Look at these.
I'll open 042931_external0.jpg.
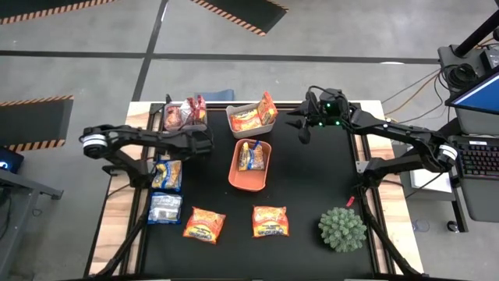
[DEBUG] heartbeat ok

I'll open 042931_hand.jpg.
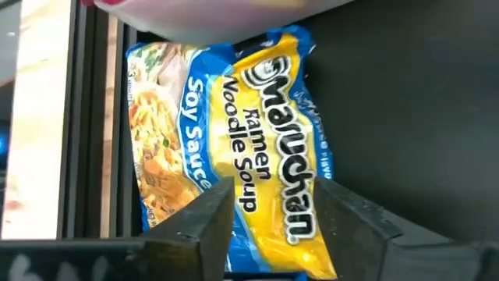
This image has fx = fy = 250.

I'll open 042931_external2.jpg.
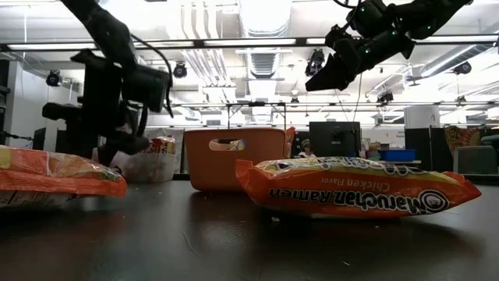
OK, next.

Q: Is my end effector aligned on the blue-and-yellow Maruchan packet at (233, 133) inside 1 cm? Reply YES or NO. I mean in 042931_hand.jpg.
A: NO
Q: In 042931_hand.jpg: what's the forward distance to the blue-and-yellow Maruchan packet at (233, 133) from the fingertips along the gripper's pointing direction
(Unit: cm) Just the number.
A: 1.3
